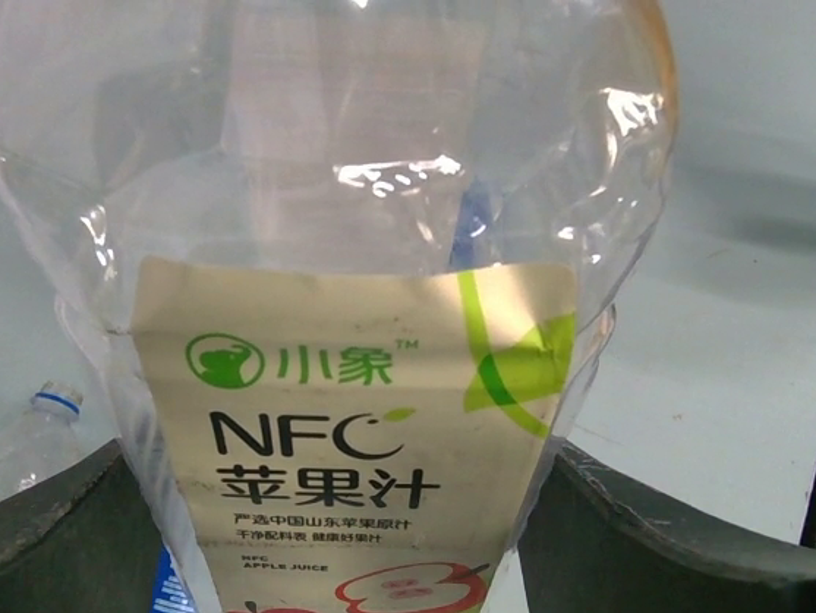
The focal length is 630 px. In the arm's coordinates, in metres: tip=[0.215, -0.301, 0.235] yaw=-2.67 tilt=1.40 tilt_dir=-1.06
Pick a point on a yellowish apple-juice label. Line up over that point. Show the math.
Yellowish apple-juice label: at (353, 389)
Where the gripper would land: (430, 585)
Gap right in the picture ~ 0.015 m (measured parallel to the ground, though from here the point appears left of the landing spot)
Gap up in the picture ~ -0.021 m (measured parallel to the ground, though from here the point appears above the landing spot)
Picture right, in the arm's axes = (cos(yaw), sin(yaw)) = (cos(-2.67), sin(-2.67)) = (-0.891, -0.454)
Picture up, in the arm's axes = (-sin(yaw), cos(yaw)) = (0.454, -0.891)
Move = gap right * picture right + gap up * picture up = 0.015 * (-0.891, -0.454) + (-0.021) * (0.454, -0.891) = (-0.023, 0.012) m
New position = tip + move = (0.215, -0.301) + (-0.023, 0.012) = (0.192, -0.289) m
Length of the move = sqrt((-0.023)**2 + 0.012**2) = 0.026 m
Already lined up (within 0.02 m)? 0.026 >= 0.02, so no
